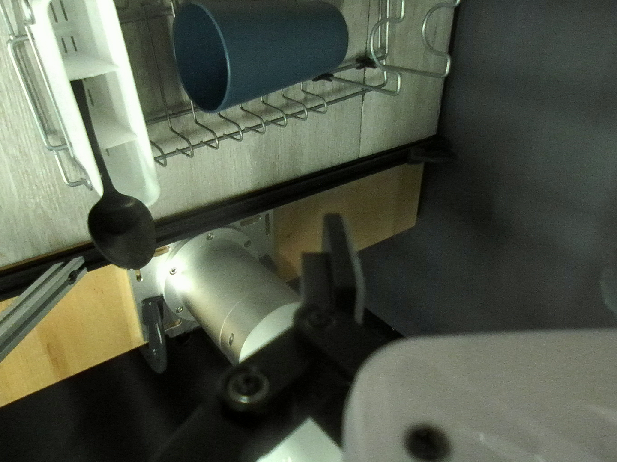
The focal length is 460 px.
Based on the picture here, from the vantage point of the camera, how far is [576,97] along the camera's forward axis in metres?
0.585

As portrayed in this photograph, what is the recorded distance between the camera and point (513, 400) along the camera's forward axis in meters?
0.074

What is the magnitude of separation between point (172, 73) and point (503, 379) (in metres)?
0.423

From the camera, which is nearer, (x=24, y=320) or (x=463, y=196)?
(x=24, y=320)

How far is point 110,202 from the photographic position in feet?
1.021

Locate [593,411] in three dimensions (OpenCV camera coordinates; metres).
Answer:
(0.043, 0.027, 0.072)

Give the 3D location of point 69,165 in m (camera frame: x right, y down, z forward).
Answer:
(-0.216, -0.059, 0.410)

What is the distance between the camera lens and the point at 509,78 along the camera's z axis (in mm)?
641

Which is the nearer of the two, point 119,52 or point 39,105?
point 119,52

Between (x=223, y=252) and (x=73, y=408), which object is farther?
(x=73, y=408)

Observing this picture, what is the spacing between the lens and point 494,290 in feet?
2.446

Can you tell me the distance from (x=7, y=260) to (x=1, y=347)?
0.327 feet

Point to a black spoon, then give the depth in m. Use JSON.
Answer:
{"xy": [119, 228], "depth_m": 0.293}

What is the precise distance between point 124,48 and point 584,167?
55.8 centimetres

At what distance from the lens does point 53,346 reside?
0.476 metres

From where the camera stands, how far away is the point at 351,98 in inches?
22.80

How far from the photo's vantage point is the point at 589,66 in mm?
567

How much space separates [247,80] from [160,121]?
116mm
